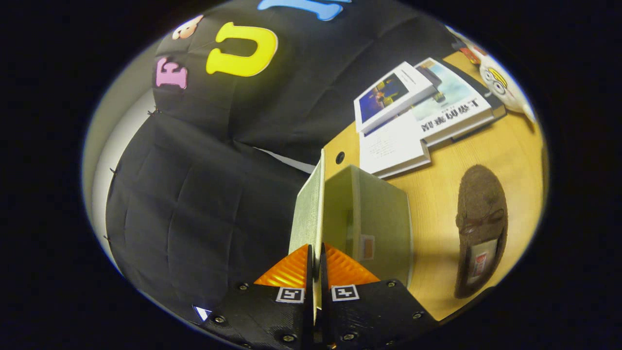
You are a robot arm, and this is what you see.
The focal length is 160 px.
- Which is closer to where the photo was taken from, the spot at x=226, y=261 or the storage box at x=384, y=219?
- the storage box at x=384, y=219
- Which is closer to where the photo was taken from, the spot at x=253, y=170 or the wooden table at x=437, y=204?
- the wooden table at x=437, y=204
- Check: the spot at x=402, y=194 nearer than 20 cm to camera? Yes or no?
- no
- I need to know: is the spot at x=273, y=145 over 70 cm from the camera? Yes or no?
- yes
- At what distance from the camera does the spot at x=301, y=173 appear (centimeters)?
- 104.9 cm
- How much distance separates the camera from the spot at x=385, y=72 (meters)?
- 0.378 m
